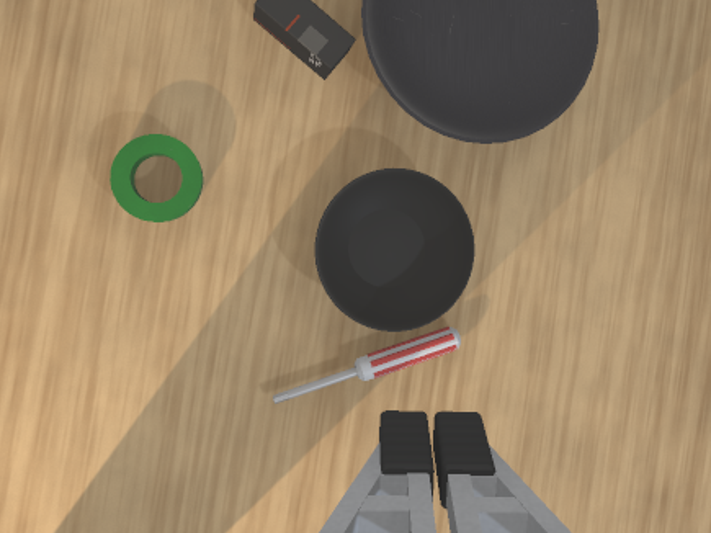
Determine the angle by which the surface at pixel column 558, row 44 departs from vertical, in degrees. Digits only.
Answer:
51
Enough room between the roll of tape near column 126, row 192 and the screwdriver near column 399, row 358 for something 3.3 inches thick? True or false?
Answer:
true
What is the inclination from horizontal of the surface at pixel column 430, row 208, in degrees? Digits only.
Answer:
44
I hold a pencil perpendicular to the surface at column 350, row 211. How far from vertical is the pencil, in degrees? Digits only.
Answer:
41
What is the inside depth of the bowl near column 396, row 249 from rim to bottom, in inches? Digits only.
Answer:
1.2
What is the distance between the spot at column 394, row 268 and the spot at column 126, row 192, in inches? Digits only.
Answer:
7.3
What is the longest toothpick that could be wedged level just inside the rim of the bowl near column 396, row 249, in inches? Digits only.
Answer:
4.2
